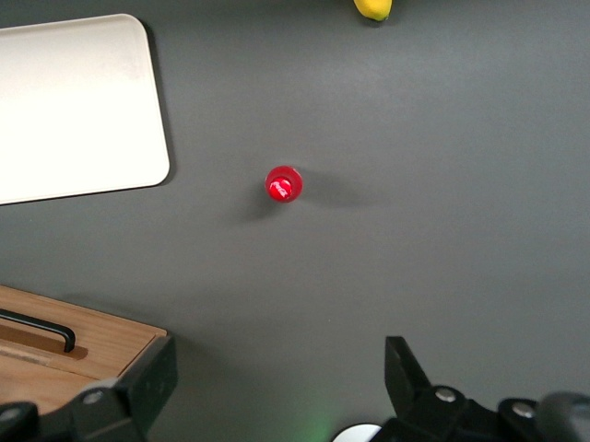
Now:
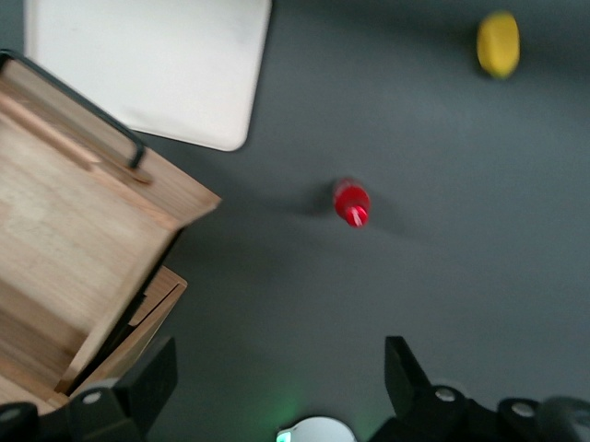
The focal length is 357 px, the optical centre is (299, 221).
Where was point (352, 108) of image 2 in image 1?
[260, 99]
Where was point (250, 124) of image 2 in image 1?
[170, 151]
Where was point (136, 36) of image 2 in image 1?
[36, 108]
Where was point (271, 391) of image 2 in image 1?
[294, 416]
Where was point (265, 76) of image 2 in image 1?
[167, 101]
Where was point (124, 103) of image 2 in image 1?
[46, 175]
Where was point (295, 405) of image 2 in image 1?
[324, 422]
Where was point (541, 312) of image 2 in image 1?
[530, 230]
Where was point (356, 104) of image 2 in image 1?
[262, 95]
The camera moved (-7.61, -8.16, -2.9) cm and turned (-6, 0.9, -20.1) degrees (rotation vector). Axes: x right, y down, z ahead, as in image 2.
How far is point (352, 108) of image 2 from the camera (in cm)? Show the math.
In image 1: (260, 99)
Lens distortion: small
Without the rotation = (260, 99) rotated by (6, -0.9, 20.1) degrees = (306, 49)
Parallax in y = 49 - 108 = -59 px
Pixels from centre = 49 - 221 = -172 px
Depth = (focal length × move down - pixels from centre × move ahead) / parallax = (357 × (-8.16) - (-172) × (-2.9)) / (-59) = (-2913.12 - 498.8) / (-59) = -3411.92 / (-59) = 57.8 cm
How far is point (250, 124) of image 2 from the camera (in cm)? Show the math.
In image 1: (170, 151)
Lens distortion: small
Without the rotation = (170, 151) rotated by (6, -0.9, 20.1) degrees = (199, 68)
Parallax in y = 68 - 124 = -56 px
Pixels from centre = 68 - 221 = -153 px
Depth = (focal length × move down - pixels from centre × move ahead) / parallax = (357 × (-8.16) - (-153) × (-2.9)) / (-56) = (-2913.12 - 443.7) / (-56) = -3356.82 / (-56) = 59.9 cm
